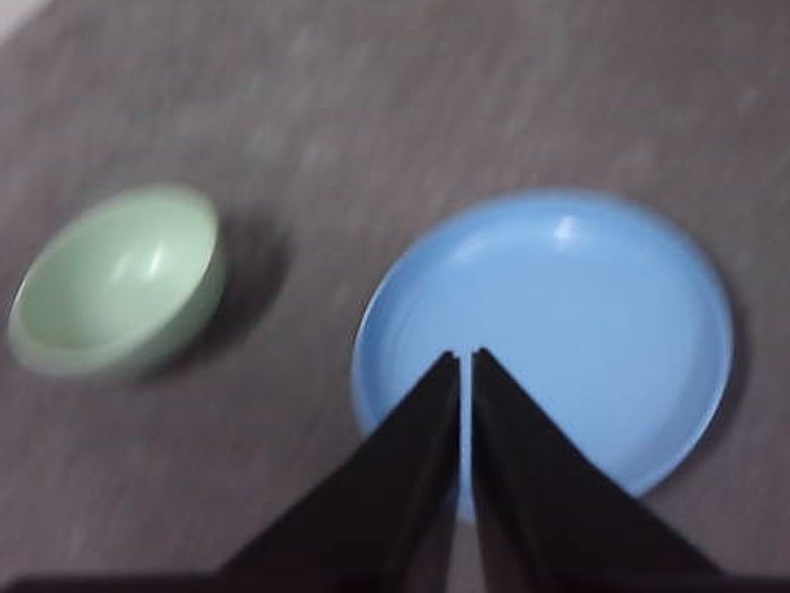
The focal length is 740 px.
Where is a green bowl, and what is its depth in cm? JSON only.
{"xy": [118, 282], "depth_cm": 51.2}
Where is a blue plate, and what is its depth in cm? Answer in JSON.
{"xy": [548, 338], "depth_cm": 41.6}
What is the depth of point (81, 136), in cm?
68.7
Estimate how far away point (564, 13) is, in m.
0.628
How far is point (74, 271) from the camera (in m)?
0.498
